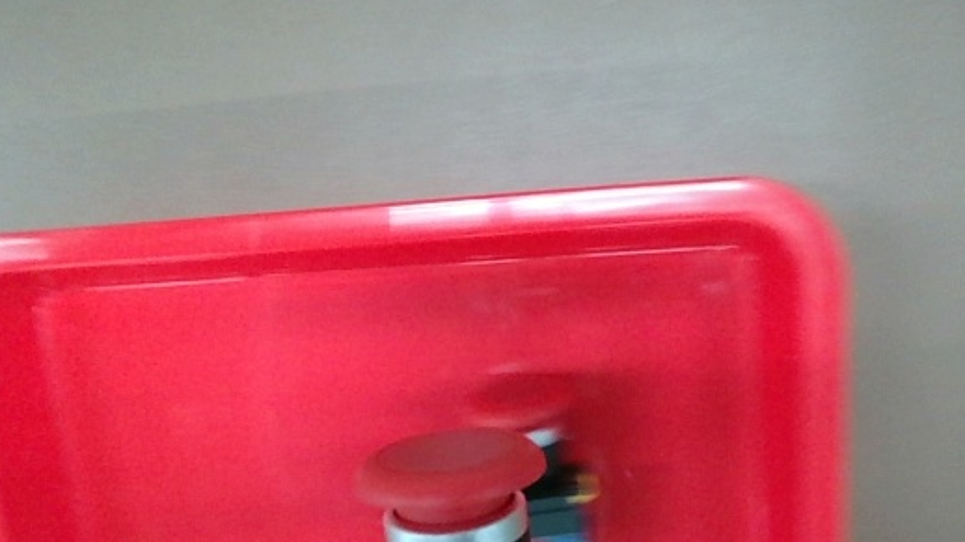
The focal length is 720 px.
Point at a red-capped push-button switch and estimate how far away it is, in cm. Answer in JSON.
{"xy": [457, 494], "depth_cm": 14.3}
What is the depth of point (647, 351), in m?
0.276
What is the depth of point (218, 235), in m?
0.248
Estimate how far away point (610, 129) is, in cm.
26.2
